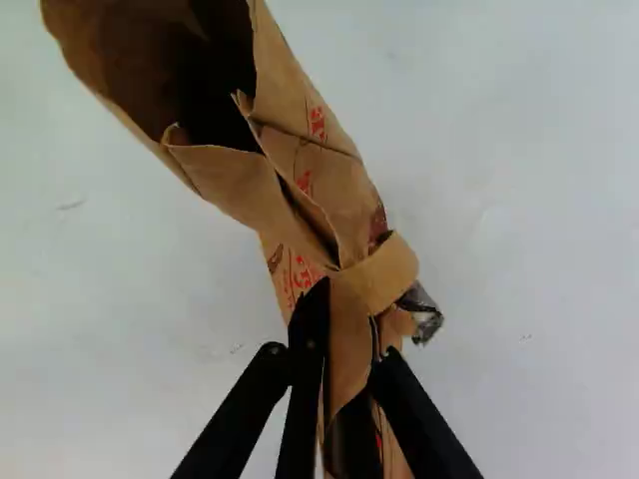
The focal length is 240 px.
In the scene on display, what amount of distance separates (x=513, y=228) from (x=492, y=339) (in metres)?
0.199

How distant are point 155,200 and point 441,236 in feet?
1.580

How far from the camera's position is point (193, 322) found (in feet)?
1.391

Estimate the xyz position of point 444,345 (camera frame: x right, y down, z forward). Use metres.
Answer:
(0.206, 0.172, 0.422)

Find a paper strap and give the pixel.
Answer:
[384, 274]

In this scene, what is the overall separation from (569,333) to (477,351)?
16.8 cm

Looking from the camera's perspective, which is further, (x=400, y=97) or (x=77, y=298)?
(x=77, y=298)

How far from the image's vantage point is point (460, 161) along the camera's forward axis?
38.0 cm

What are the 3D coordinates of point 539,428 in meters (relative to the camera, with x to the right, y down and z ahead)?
(0.406, 0.345, 0.442)

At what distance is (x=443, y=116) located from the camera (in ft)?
1.216

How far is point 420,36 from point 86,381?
33.45 inches

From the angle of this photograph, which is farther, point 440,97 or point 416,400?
point 440,97

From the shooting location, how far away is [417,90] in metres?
0.366

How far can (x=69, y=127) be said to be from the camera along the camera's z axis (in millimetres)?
380

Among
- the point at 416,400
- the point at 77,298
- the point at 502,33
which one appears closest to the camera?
the point at 416,400

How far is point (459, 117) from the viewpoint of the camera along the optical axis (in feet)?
1.216

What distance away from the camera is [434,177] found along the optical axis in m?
0.383

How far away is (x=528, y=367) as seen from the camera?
425 mm
